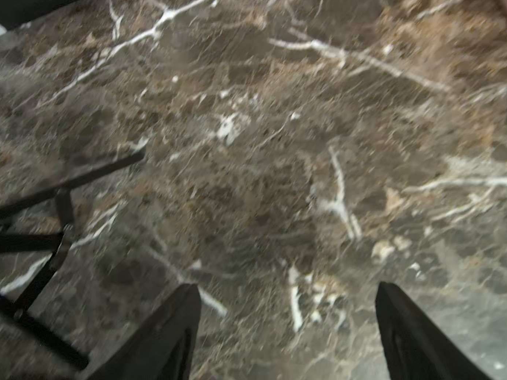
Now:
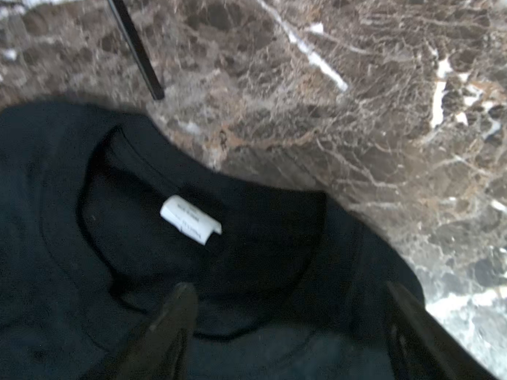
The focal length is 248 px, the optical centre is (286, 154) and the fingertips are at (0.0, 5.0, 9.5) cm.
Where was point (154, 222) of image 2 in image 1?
out of view
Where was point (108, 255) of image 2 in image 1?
out of view
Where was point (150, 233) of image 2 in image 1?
out of view
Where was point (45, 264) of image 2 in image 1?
out of view
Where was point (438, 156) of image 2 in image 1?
[306, 358]
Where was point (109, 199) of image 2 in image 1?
out of view
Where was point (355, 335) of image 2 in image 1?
out of view
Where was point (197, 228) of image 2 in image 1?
out of view
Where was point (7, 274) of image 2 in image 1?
out of view
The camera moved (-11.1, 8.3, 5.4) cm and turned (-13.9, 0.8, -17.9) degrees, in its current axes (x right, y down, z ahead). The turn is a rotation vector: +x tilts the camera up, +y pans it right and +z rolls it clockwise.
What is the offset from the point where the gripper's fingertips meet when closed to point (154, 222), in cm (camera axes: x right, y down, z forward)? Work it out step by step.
Match in image 1: out of view, so can't triangulate
Depth by eye ≈ 14.6 cm
Right of the camera ≈ -7.8 cm
Down from the camera ≈ 3.7 cm
Offset = (right, down, depth) - fingertips = (-7.8, 3.7, 14.6) - (0.0, 5.0, 9.5) = (-7.8, -1.3, 5.1) cm
Would closing now pinch that exact spot? no
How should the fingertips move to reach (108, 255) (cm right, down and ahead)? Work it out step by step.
Match in image 1: out of view, so can't triangulate
Depth by eye ≈ 14.5 cm
Right of the camera ≈ -10.5 cm
Down from the camera ≈ 5.6 cm
Offset = (right, down, depth) - fingertips = (-10.5, 5.6, 14.5) - (0.0, 5.0, 9.5) = (-10.5, 0.6, 5.0) cm
Would closing now pinch that exact spot? no
